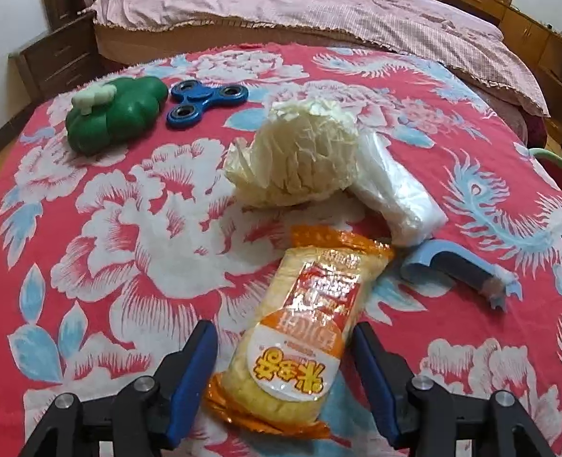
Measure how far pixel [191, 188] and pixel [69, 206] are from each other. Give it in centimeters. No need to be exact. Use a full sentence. The direct distance between pixel [191, 188] and pixel [69, 206] works out to 9 cm.
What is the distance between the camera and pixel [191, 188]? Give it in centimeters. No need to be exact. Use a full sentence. The camera sees pixel [191, 188] at a depth of 17 cm.
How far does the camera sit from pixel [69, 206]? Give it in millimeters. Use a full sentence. The z-distance from the camera to pixel [69, 206] is 162 mm.
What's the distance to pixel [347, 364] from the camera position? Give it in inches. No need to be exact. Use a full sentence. Relative to the camera, pixel [347, 364] sits at a depth of 5 in.
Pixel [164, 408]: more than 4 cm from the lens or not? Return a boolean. true
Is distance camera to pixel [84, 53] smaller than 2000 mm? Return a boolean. true
